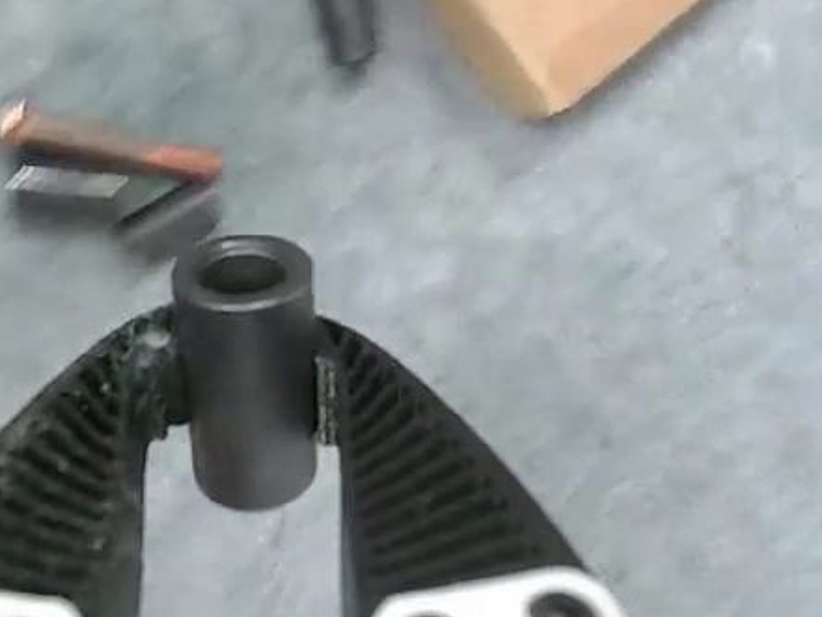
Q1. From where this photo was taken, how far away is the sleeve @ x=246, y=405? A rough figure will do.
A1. 12 centimeters.

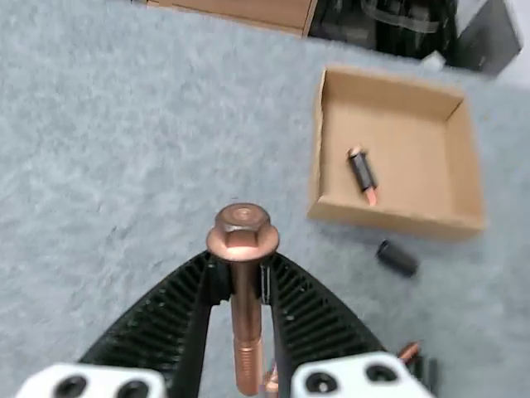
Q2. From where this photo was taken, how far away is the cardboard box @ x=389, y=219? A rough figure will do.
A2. 32 centimeters.

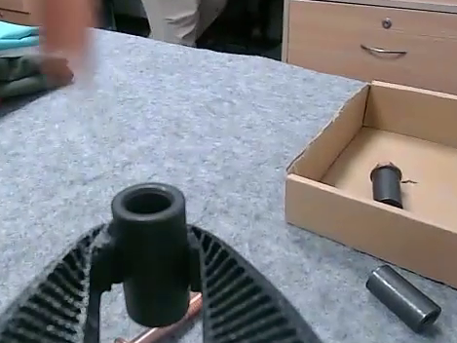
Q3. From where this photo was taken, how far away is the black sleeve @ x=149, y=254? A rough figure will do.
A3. 12 centimeters.

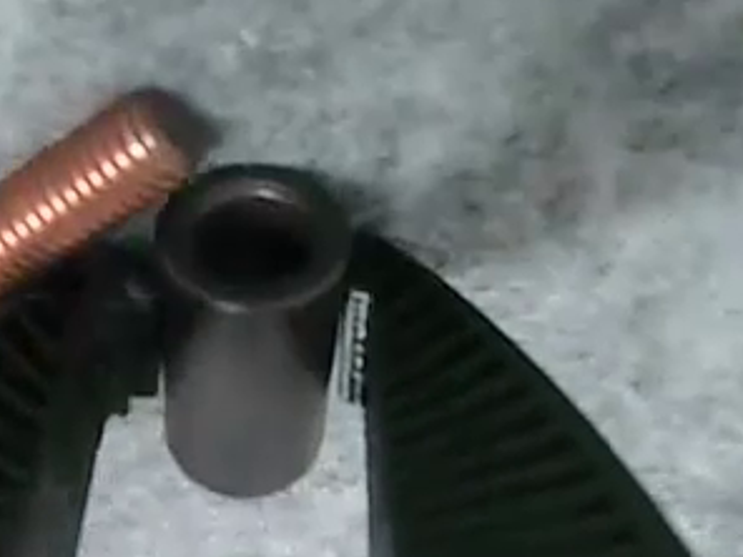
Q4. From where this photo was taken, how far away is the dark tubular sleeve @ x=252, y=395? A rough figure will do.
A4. 11 centimeters.

